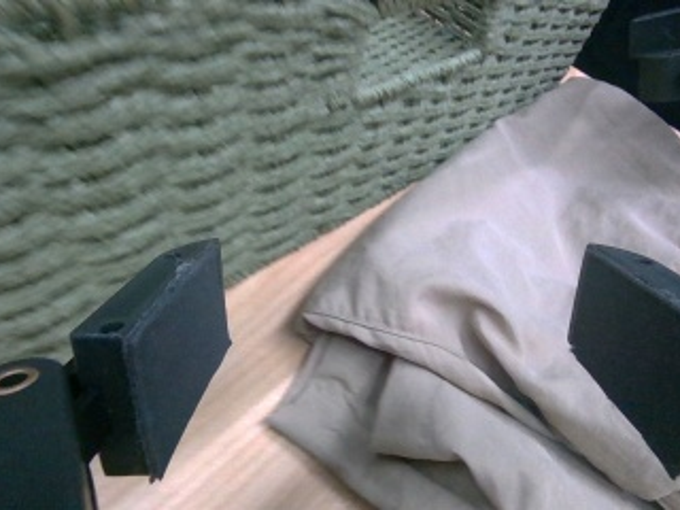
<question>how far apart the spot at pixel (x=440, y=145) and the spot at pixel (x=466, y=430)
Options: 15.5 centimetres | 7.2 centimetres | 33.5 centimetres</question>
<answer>15.5 centimetres</answer>
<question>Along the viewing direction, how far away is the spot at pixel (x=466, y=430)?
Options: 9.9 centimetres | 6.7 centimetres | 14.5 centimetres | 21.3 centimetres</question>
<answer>14.5 centimetres</answer>
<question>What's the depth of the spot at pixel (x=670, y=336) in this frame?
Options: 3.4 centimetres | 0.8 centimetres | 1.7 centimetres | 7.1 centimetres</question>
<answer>7.1 centimetres</answer>
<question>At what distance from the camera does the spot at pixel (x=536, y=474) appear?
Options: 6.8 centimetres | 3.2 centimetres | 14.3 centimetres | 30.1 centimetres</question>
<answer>14.3 centimetres</answer>
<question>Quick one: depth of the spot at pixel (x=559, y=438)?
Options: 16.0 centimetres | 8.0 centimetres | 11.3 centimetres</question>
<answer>16.0 centimetres</answer>
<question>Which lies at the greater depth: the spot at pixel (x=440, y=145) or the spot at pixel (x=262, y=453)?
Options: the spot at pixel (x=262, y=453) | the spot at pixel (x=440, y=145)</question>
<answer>the spot at pixel (x=440, y=145)</answer>
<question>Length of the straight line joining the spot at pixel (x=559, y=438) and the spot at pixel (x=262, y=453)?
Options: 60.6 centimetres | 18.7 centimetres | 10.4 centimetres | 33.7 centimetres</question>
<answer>10.4 centimetres</answer>
